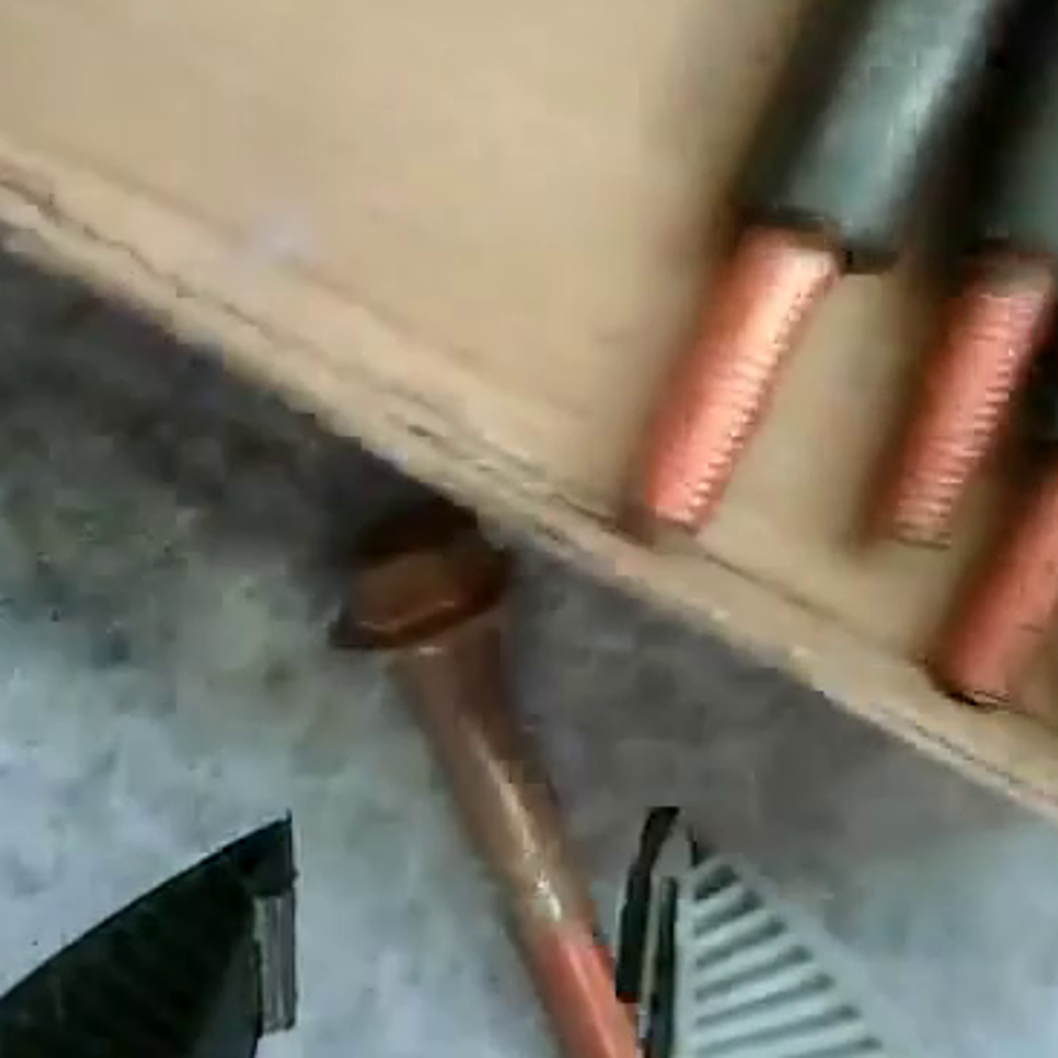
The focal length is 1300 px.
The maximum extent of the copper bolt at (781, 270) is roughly 0.03 m.
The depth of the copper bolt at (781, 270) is 0.13 m.
